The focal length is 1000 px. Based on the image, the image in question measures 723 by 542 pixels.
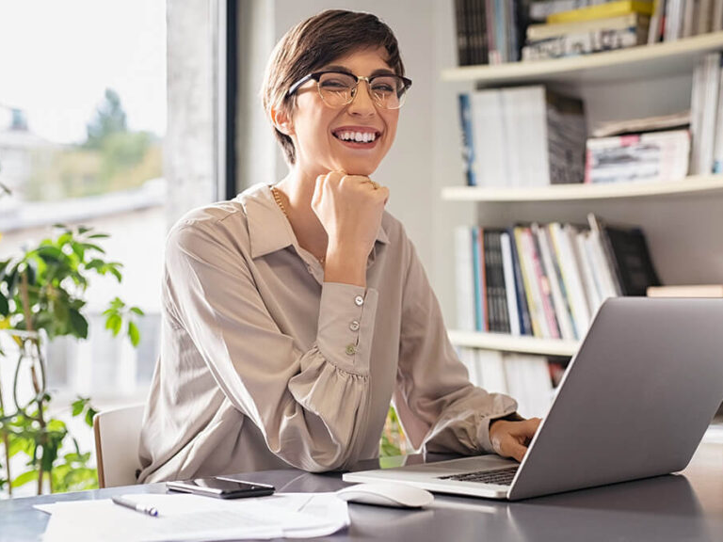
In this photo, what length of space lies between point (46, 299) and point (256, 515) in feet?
4.51

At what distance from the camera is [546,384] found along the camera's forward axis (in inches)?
107

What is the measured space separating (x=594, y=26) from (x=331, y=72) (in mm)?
1309

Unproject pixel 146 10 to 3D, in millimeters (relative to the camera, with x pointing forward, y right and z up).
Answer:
(2686, -574, 695)

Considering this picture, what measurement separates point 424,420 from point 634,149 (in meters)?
1.24

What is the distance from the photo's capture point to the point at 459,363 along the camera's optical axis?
162 cm

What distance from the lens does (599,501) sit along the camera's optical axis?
101 centimetres

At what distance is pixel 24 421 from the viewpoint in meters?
2.06

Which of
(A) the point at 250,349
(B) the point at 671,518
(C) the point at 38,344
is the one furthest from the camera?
(C) the point at 38,344

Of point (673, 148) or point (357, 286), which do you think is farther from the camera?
point (673, 148)

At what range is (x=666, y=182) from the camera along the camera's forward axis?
2.49 m

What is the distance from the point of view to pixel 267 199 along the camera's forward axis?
1.57m

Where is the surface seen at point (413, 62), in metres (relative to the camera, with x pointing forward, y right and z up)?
(2.98, 0.16, 0.62)

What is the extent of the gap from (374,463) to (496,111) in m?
1.66

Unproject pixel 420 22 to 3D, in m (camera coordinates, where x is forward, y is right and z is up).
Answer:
(3.00, 0.18, 0.75)

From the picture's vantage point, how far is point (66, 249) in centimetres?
237

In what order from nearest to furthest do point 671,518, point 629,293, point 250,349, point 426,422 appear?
1. point 671,518
2. point 250,349
3. point 426,422
4. point 629,293

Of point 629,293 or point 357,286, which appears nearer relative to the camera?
point 357,286

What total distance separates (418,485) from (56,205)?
68.3 inches

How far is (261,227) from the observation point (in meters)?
1.51

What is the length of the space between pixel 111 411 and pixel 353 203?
48cm

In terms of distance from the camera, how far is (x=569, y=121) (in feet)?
9.21

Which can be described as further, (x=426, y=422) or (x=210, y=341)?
(x=426, y=422)
